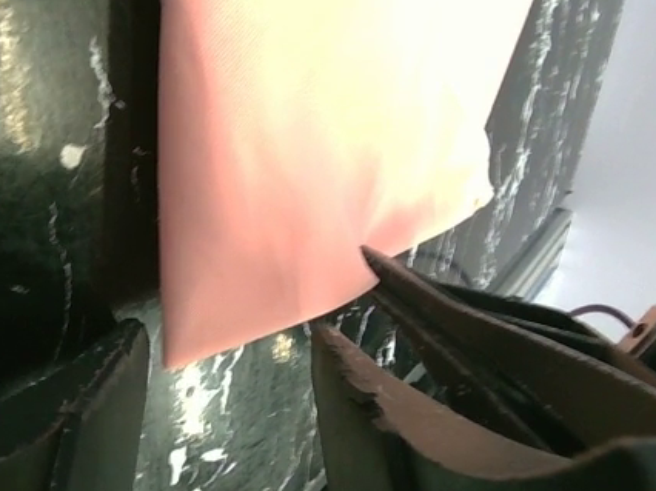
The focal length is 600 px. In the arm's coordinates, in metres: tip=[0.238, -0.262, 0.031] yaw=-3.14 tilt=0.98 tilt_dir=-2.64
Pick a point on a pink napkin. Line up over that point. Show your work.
Pink napkin: at (342, 22)
Where the gripper would land: (202, 324)
Error right in the image: about 0.059 m
Error up in the image: about 0.070 m
Image right, in the arm's axes = (cos(yaw), sin(yaw)) = (cos(-3.14), sin(-3.14)) = (-1.000, -0.002)
Image up, in the arm's axes = (-sin(yaw), cos(yaw)) = (0.002, -1.000)
Move = error right * image right + error up * image up = 0.059 * (-1.000, -0.002) + 0.070 * (0.002, -1.000) = (-0.059, -0.070) m
New position = tip + move = (0.238, -0.262) + (-0.059, -0.070) = (0.179, -0.332) m
Length of the move = sqrt((-0.059)^2 + (-0.070)^2) = 0.092 m
Lined up to begin with (within 0.02 m)? 0.092 >= 0.02, so no
